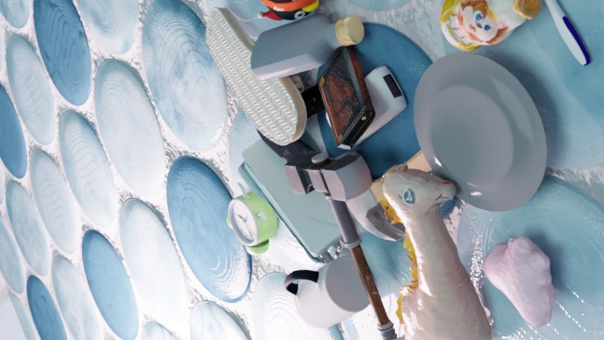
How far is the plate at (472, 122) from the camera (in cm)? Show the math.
Endpoints: (480, 55), (480, 208)
True span ≈ 16.4 cm
Apparent span = 208 − 55 = 153 px
Focal length ≈ 860 px
Depth = focal length × true span / apparent span = 860 × 16.4 / 153 = 92.2 cm
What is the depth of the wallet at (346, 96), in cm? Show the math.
Endpoints: (332, 55), (359, 139)
True span ≈ 10.9 cm
Apparent span = √((359 − 332)² + (139 − 55)²) = 88 px
Depth = focal length × true span / apparent span = 860 × 10.9 / 88 = 106.5 cm
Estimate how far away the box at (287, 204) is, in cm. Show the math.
Endpoints: (250, 146), (334, 249)
True span ≈ 19.3 cm
Apparent span = √((334 − 250)² + (249 − 146)²) = 133 px
Depth = focal length × true span / apparent span = 860 × 19.3 / 133 = 124.8 cm
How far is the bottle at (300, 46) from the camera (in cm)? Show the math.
Endpoints: (250, 61), (363, 27)
True span ≈ 15.1 cm
Apparent span = √((363 − 250)² + (61 − 27)²) = 118 px
Depth = focal length × true span / apparent span = 860 × 15.1 / 118 = 110.1 cm
